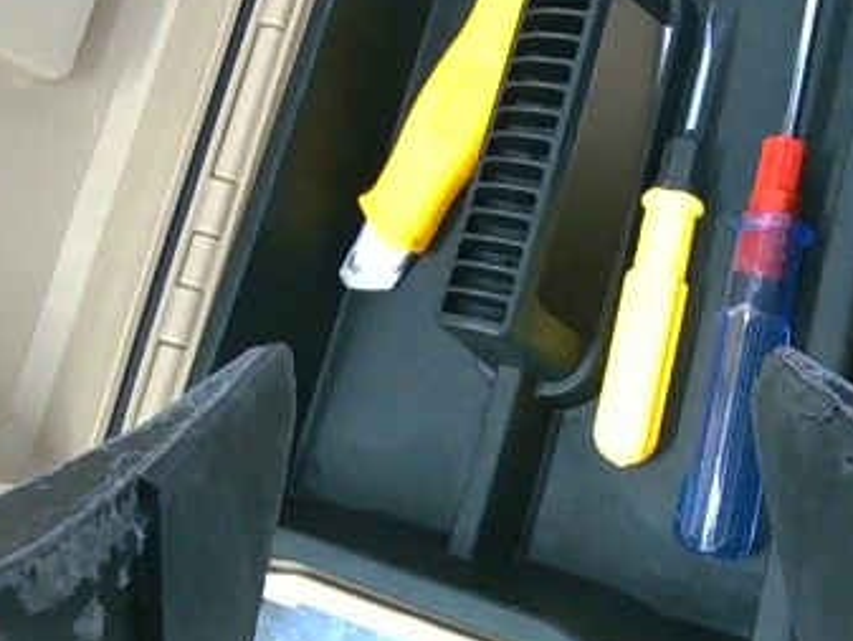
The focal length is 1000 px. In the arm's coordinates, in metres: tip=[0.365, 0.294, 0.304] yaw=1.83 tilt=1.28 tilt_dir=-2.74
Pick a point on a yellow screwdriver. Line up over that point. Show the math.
Yellow screwdriver: at (644, 345)
Where the gripper would land: (745, 482)
Gap right in the picture ≈ -0.027 m
Gap up in the picture ≈ 0.041 m
Picture right, in the arm's axes = (cos(yaw), sin(yaw)) = (cos(1.83), sin(1.83)) = (-0.256, 0.967)
Picture up, in the arm's axes = (-sin(yaw), cos(yaw)) = (-0.967, -0.256)
Move = gap right × picture right + gap up × picture up = -0.027 × (-0.256, 0.967) + 0.041 × (-0.967, -0.256) = (-0.033, -0.037) m
Target = tip + move = (0.365, 0.294) + (-0.033, -0.037) = (0.332, 0.257) m
Distance to move = √((-0.033)² + (-0.037)²) = 0.050 m
Lined up before moving (within 0.02 m)? 0.050 ≥ 0.02, so no
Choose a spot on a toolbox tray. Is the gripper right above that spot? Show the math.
Toolbox tray: at (451, 502)
Where the gripper would land: (745, 482)
Gap right in the picture ≈ -0.100 m
Gap up in the picture ≈ 0.003 m
Picture right, in the arm's axes = (cos(yaw), sin(yaw)) = (cos(1.83), sin(1.83)) = (-0.256, 0.967)
Picture up, in the arm's axes = (-sin(yaw), cos(yaw)) = (-0.967, -0.256)
Move = gap right × picture right + gap up × picture up = -0.100 × (-0.256, 0.967) + 0.003 × (-0.967, -0.256) = (0.023, -0.097) m
Target = tip + move = (0.365, 0.294) + (0.023, -0.097) = (0.388, 0.197) m
Distance to move = √(0.023² + (-0.097)²) = 0.100 m
Lined up (within 0.02 m)? 0.100 ≥ 0.02, so no
